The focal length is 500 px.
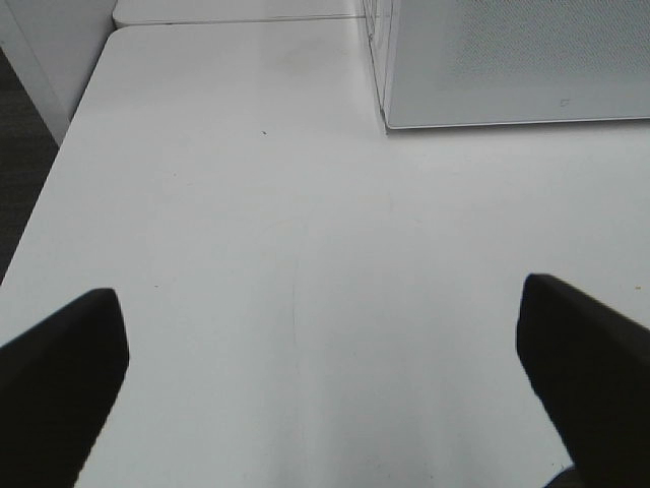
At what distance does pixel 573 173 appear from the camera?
0.484m

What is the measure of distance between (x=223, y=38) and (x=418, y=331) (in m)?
0.482

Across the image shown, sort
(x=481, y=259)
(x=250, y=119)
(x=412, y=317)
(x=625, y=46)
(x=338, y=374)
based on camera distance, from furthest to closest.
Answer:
(x=250, y=119) → (x=625, y=46) → (x=481, y=259) → (x=412, y=317) → (x=338, y=374)

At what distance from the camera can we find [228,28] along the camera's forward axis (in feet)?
2.245

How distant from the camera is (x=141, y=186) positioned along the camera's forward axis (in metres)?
0.493

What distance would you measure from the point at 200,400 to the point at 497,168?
0.341 meters

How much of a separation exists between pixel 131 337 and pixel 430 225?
0.867ft

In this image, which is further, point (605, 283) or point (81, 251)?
point (81, 251)

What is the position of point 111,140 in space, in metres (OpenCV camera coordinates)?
(-0.227, -0.086, 0.540)

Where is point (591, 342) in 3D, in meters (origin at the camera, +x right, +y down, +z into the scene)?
(0.051, 0.023, 0.097)

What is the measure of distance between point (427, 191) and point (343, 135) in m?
0.115

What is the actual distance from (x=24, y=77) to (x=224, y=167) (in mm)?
227

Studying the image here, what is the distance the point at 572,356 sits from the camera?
103mm

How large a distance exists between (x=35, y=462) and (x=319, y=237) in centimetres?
36.4

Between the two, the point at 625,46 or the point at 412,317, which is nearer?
the point at 412,317

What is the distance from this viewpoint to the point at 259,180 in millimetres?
493

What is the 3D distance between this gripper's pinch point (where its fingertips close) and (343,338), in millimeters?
265

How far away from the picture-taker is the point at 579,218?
1.471ft

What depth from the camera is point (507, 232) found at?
1.444 ft

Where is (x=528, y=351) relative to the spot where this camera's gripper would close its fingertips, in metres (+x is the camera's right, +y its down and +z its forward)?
(0.049, -0.001, 0.000)

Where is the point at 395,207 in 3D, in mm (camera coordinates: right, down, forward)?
(67, -13, 464)

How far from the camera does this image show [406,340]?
1.234 ft

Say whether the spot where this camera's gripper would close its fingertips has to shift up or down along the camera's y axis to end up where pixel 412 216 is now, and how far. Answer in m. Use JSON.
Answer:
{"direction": "up", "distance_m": 0.037}

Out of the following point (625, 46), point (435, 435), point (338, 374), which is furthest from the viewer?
point (625, 46)

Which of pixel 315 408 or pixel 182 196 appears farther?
pixel 182 196

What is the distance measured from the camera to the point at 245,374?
36.2 cm

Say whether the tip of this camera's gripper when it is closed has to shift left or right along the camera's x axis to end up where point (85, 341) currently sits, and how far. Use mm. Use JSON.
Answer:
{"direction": "left", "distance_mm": 48}
